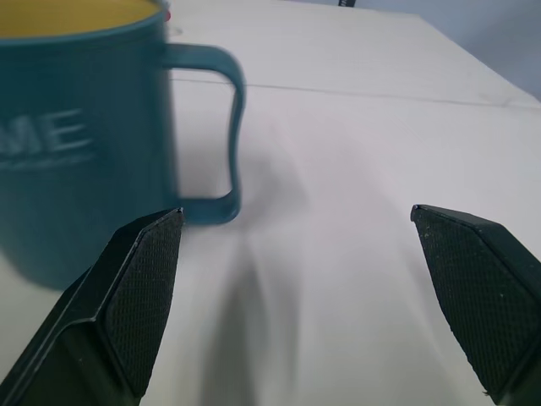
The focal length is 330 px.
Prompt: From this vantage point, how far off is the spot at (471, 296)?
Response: It's about 7.3 centimetres away.

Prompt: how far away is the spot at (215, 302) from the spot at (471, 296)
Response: Around 9.4 centimetres, point to point.

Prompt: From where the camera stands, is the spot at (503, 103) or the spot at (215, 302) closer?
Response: The spot at (215, 302) is closest.

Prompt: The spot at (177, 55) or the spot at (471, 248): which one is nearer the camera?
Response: Should be the spot at (471, 248).

